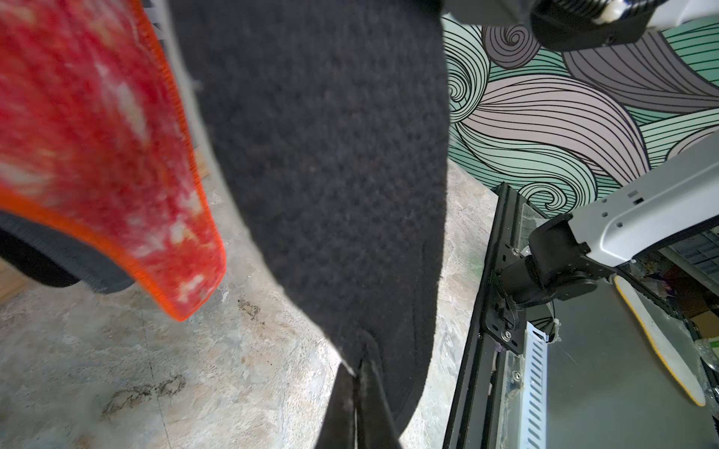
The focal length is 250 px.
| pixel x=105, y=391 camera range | 20.9 cm |
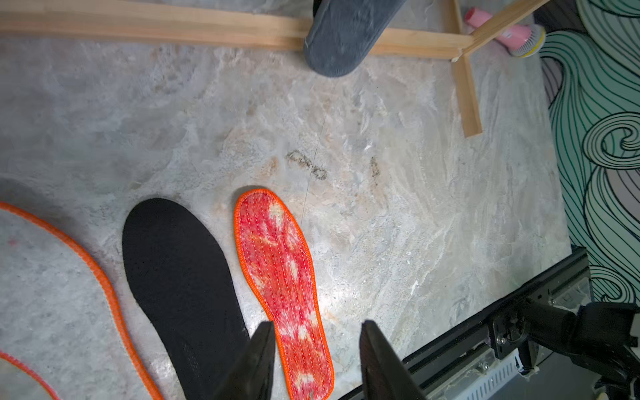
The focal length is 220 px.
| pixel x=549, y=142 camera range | 51.6 cm |
